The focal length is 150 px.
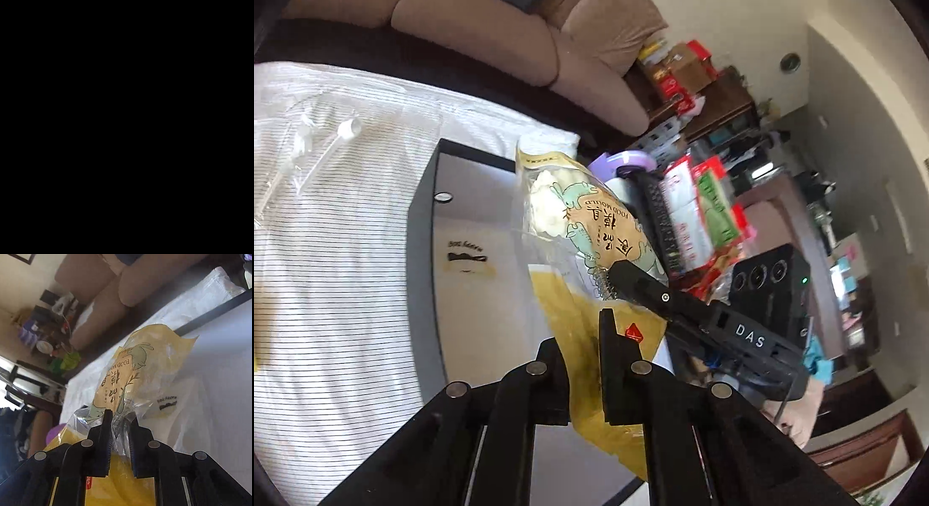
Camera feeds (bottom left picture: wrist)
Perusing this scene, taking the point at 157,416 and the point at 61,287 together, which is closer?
the point at 157,416

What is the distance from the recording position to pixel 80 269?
3.682ft

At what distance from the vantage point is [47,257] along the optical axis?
1.105 metres

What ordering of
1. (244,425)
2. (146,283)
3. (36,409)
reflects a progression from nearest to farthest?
(244,425), (146,283), (36,409)

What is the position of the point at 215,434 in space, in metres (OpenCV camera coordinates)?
(0.146, 0.089, 0.210)

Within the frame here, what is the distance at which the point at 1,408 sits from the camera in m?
1.050

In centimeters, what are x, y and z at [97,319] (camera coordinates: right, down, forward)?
(-18.8, -40.9, 98.3)

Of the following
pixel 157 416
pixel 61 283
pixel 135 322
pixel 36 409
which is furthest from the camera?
pixel 61 283

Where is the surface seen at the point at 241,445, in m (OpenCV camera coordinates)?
(0.175, 0.101, 0.169)

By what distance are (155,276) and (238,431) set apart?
0.803m

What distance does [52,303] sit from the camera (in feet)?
4.848

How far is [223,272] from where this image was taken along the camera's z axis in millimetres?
239

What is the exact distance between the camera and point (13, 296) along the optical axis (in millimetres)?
1418

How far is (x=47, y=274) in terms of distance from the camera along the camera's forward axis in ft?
4.180

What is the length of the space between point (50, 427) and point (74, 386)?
57.3 cm

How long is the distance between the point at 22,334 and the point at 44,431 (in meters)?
1.387

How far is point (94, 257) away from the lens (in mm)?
987

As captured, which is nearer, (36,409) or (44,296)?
(36,409)

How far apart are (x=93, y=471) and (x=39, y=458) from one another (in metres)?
0.029

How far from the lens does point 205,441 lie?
217mm

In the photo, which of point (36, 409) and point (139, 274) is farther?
point (36, 409)

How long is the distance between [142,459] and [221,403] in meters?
0.211

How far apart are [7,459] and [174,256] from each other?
1.751m
